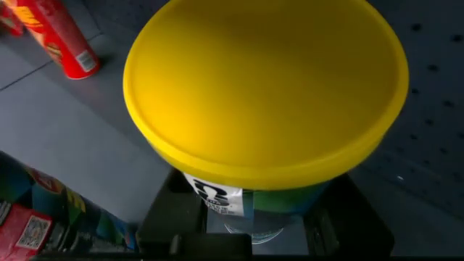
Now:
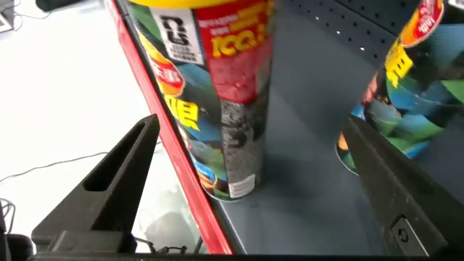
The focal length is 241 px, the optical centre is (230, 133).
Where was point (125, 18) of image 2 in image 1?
out of view
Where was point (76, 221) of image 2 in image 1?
on the gripper
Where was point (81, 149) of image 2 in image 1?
out of view
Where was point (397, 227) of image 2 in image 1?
on the gripper
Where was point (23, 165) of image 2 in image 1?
out of view
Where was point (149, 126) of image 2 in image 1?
on the gripper
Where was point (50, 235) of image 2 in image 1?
on the gripper
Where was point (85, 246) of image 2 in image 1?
on the gripper
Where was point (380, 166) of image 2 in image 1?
on the gripper
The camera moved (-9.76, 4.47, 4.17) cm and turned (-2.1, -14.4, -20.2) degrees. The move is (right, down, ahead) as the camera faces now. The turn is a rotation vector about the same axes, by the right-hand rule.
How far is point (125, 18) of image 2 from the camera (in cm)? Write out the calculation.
In image 1: out of view, so can't triangulate
Estimated depth ~ 46.6 cm
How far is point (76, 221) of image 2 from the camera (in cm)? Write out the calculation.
In image 1: it moves with the camera, so can't triangulate
Estimated depth ~ 6.8 cm
